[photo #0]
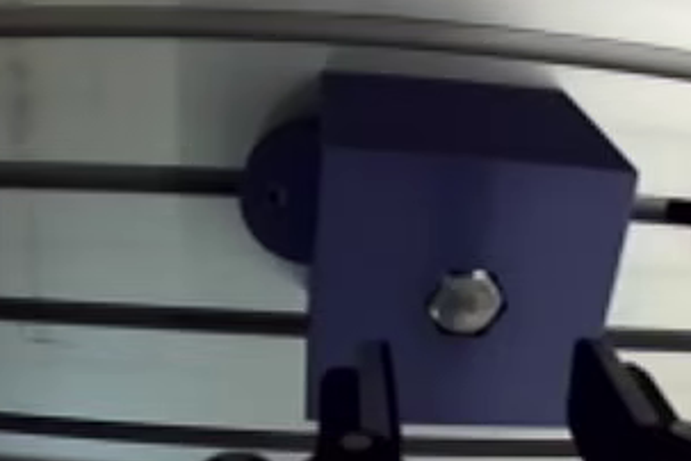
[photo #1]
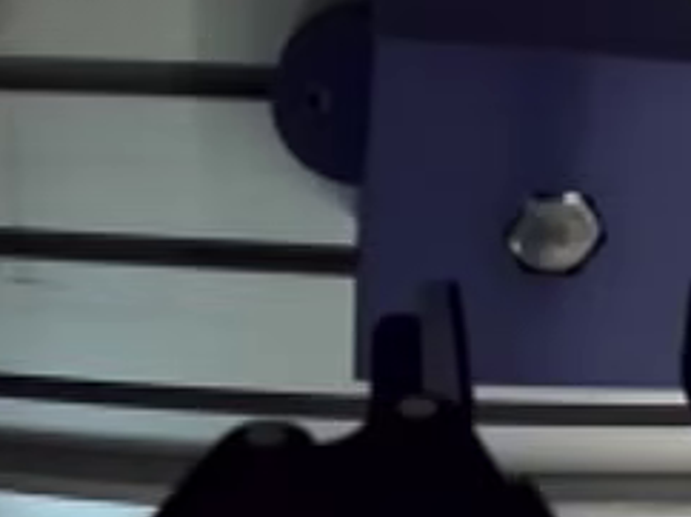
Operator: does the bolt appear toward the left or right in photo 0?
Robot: Right.
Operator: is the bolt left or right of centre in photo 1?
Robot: Right.
